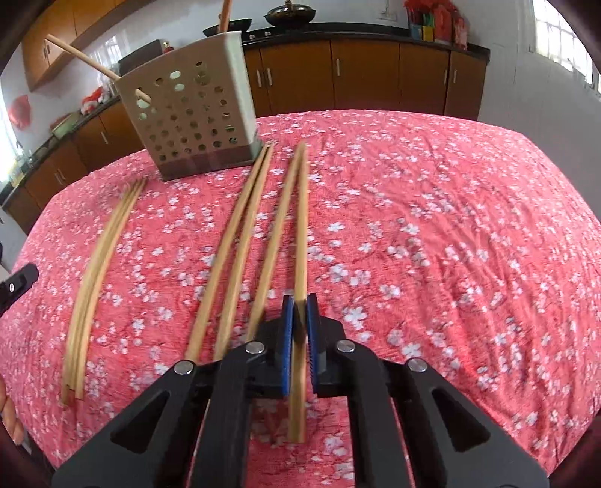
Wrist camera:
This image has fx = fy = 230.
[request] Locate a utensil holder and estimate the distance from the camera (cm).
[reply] (188, 124), 18 cm
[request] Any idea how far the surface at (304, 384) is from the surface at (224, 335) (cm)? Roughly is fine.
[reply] 5
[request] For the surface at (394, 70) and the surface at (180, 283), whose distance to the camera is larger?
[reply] surface at (394, 70)
